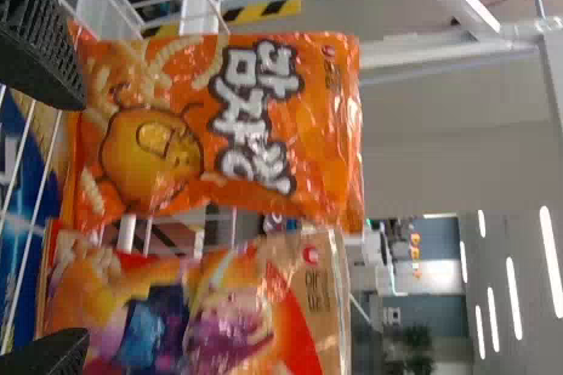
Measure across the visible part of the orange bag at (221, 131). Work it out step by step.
Physical span ~ 21.5 cm
Endpoints: (68, 131), (360, 132)
Apparent span = sqrt((360 - 68)**2 + (132 - 131)**2) = 292 px
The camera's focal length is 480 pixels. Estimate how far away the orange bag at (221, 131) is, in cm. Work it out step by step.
Depth = focal length * physical span / apparent span = 480 * 21.5 / 292 = 35.3 cm
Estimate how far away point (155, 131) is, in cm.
32.7
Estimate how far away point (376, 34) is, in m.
1.745
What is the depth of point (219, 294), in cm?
28.6
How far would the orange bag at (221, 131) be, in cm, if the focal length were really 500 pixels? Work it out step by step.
Depth = focal length * physical span / apparent span = 500 * 21.5 / 292 = 36.8 cm
